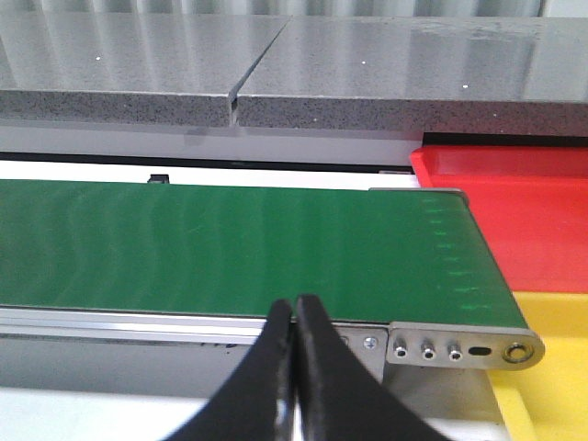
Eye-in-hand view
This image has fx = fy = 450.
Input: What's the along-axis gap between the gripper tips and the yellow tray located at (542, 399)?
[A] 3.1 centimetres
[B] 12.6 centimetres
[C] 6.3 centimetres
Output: [B] 12.6 centimetres
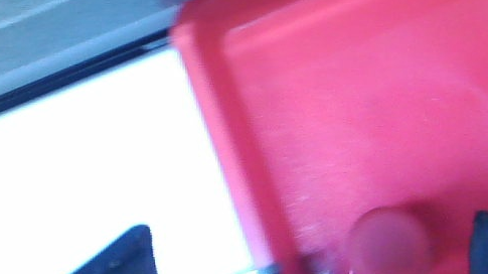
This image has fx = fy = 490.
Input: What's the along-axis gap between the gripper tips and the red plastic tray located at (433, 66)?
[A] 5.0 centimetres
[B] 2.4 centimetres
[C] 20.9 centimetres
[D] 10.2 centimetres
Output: [C] 20.9 centimetres
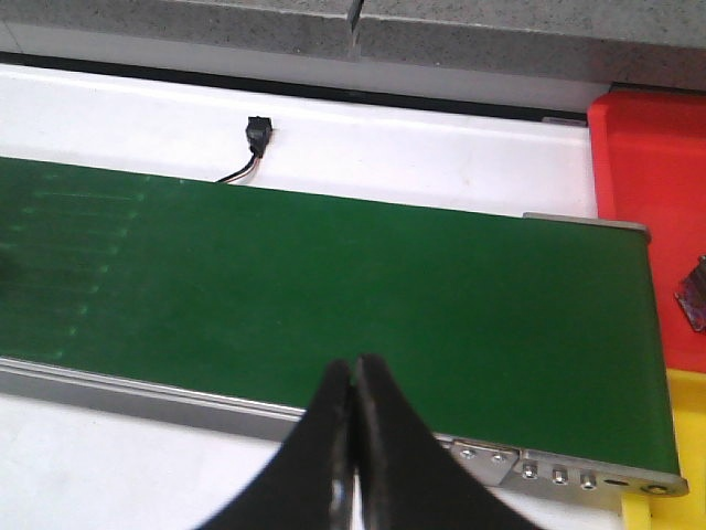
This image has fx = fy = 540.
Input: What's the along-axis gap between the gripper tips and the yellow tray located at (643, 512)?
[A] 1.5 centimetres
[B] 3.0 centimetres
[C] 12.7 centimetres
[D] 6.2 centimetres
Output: [C] 12.7 centimetres
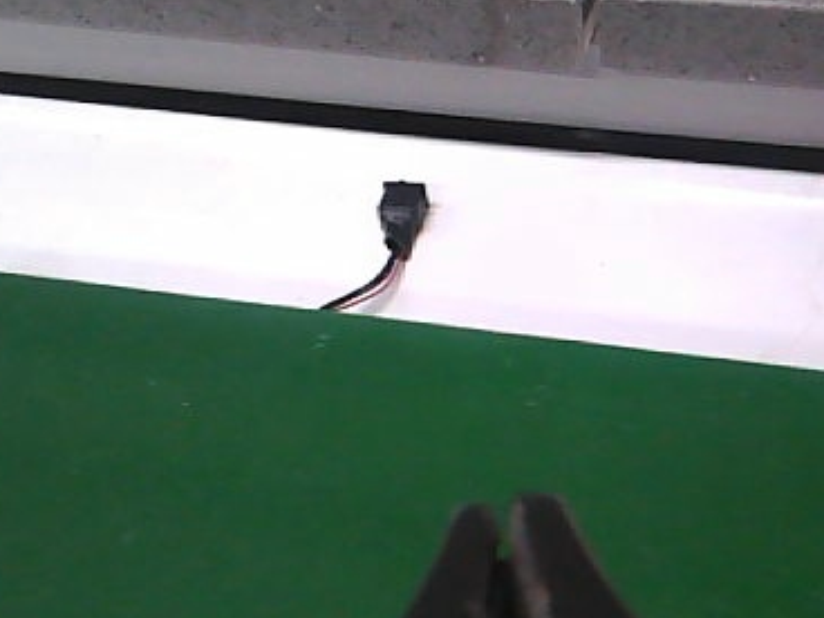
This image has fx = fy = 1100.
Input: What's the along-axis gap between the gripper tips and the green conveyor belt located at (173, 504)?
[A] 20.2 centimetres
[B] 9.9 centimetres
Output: [A] 20.2 centimetres
